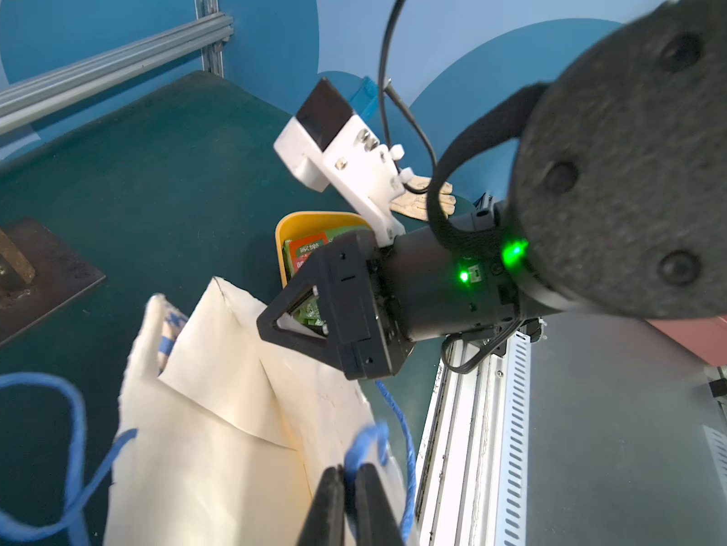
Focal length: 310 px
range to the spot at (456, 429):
15 in
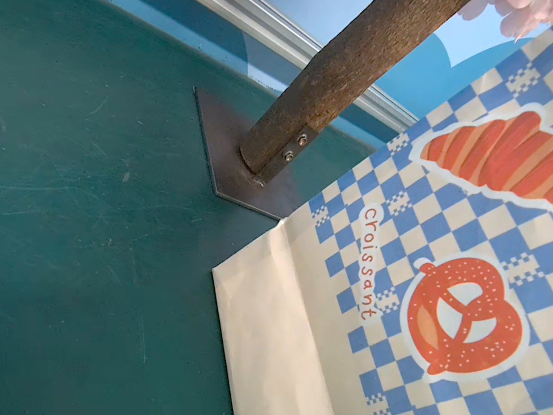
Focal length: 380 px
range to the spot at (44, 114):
10 in
